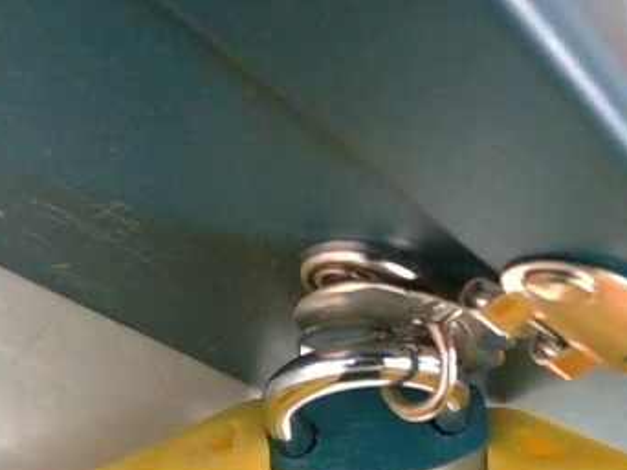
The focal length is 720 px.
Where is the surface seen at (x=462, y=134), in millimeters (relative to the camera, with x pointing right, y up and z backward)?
(10, 7, -47)

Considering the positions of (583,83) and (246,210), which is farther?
(246,210)

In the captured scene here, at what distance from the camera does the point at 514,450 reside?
7.9 cm

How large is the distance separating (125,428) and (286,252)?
38 mm

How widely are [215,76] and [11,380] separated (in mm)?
52

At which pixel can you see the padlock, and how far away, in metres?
(374, 443), 0.081 metres

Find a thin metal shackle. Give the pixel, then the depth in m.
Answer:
(336, 377), 0.075 m

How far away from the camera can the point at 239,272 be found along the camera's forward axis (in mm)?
79

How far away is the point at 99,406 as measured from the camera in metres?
0.093

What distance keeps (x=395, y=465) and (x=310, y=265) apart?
0.025 meters

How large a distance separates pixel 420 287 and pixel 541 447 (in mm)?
24

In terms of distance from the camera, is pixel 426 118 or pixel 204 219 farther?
pixel 204 219

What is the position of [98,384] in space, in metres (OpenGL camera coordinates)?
(-0.027, -0.018, -0.094)

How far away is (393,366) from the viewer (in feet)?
0.247

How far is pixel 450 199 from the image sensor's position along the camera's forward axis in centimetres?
5.3

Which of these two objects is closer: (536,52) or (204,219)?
(536,52)

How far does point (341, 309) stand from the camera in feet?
0.247

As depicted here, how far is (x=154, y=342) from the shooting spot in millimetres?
101

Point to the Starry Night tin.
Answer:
(171, 10)

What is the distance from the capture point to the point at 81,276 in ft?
0.285

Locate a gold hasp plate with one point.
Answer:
(618,322)
